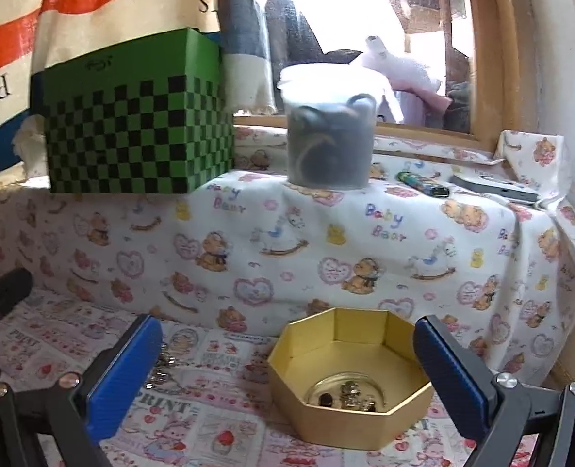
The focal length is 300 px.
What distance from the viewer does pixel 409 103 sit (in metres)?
0.39

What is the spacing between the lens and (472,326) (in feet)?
0.82

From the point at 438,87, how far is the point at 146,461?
53.9 cm

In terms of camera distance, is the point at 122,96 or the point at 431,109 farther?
the point at 431,109

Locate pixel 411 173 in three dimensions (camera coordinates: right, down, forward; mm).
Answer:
(133, -64, 295)

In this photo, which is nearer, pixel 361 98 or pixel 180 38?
pixel 180 38

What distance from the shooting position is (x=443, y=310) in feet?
0.82

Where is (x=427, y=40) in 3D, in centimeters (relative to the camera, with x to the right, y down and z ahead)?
(46.1, -63.5, 74.6)

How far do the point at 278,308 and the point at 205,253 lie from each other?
0.08 m

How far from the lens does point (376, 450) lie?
14.9cm

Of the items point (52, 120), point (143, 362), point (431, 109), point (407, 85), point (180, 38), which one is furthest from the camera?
point (431, 109)

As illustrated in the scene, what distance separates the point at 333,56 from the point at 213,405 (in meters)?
0.54

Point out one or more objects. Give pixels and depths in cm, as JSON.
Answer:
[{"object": "lighter", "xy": [422, 185], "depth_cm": 25.1}, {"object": "plastic tub", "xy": [327, 132], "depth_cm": 22.9}, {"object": "green checkered box", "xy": [136, 122], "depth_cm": 20.2}, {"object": "gold octagonal box", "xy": [349, 394], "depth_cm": 19.5}]

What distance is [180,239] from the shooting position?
25.6 cm

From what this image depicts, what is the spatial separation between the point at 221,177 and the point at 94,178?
0.12 meters

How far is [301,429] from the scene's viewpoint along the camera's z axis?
0.16m

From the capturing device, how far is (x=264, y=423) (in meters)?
0.18

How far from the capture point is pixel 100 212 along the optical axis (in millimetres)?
257
